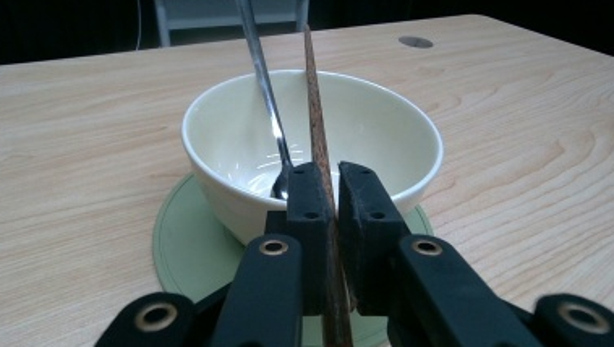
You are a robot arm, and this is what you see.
(1) Camera distance of point x=527, y=125? (in centimeters) No need to be exact. Digits only.
Solution: 34
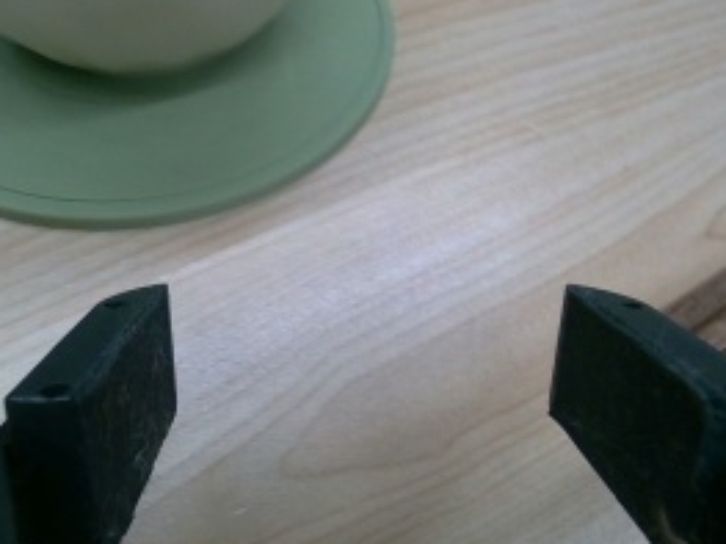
(2) Camera distance of point x=84, y=26? (in centimeters) No need to be exact. Digits only.
Solution: 13
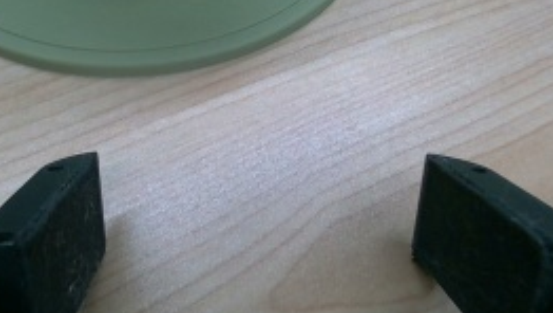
(3) Camera distance of point x=433, y=130? (in centimeters) No need to be exact. Digits only.
Solution: 13
